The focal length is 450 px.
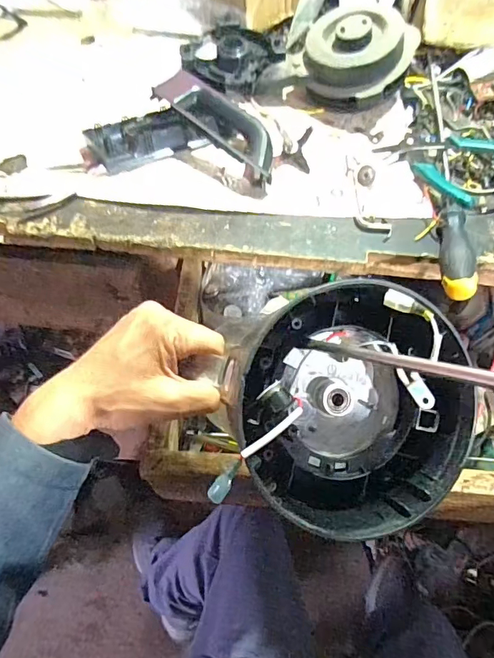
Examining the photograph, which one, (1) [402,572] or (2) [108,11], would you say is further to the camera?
(1) [402,572]

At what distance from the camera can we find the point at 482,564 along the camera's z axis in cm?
83.0

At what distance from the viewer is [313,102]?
0.536 metres

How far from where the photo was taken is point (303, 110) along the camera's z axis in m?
0.517

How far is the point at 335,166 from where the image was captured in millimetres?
464

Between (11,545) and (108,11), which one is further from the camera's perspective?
(108,11)

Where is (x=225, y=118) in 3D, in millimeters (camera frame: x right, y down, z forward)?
(-22, -223, 473)

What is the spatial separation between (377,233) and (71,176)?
0.994 feet

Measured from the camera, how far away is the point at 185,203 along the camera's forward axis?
43.3 cm

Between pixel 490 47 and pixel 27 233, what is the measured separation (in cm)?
56.2

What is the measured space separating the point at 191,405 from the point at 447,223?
28.0 cm

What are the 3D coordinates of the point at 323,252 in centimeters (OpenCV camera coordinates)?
(6.9, -6.9, 40.3)

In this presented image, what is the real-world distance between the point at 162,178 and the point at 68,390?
0.801 feet

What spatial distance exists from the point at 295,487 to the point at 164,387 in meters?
0.108

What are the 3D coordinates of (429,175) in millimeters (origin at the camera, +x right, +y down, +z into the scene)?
(178, -150, 437)

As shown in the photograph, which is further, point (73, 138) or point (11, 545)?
point (73, 138)

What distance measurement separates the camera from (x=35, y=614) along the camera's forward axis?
0.918 m

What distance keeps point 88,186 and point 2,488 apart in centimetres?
28.5

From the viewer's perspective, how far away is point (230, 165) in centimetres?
45.9

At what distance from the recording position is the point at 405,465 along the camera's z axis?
27.6cm

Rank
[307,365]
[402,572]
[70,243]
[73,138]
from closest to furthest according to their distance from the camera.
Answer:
[307,365]
[70,243]
[73,138]
[402,572]

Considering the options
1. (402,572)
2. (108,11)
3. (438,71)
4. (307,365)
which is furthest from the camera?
(402,572)

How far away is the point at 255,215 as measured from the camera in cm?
42.7
